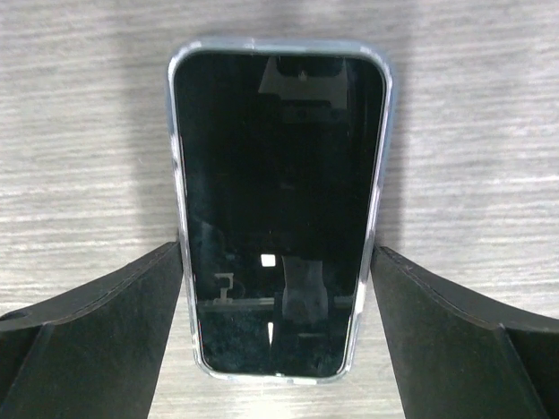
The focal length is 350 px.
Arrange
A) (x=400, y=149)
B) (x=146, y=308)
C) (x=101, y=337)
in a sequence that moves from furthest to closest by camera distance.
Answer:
(x=400, y=149) > (x=146, y=308) > (x=101, y=337)

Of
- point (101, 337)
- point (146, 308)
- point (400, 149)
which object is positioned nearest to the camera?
point (101, 337)

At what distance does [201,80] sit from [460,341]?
0.340 feet

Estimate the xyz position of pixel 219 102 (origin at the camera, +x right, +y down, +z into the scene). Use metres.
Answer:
(-0.020, -0.036, 0.118)

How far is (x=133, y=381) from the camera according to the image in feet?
0.330

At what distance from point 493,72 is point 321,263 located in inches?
3.68

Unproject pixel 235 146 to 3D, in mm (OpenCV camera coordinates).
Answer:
(-16, -22, 124)

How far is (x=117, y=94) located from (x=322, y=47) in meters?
0.074

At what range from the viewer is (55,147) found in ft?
0.443

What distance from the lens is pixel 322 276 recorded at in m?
0.147

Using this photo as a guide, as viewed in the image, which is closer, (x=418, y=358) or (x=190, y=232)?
(x=418, y=358)

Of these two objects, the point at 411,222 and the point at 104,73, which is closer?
the point at 104,73

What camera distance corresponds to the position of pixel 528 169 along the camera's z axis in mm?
134

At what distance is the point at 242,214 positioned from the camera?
0.136 metres

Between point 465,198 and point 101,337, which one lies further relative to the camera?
point 465,198

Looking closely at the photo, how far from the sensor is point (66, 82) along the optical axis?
12.5 centimetres

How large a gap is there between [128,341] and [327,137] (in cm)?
8.9

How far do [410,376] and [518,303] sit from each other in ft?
0.308

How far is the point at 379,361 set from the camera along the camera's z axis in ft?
0.585

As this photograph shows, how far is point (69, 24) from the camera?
0.384 ft

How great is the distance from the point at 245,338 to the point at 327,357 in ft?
0.130

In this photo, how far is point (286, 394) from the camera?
0.190m

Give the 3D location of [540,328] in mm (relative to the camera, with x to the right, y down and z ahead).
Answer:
(46, 21, 60)
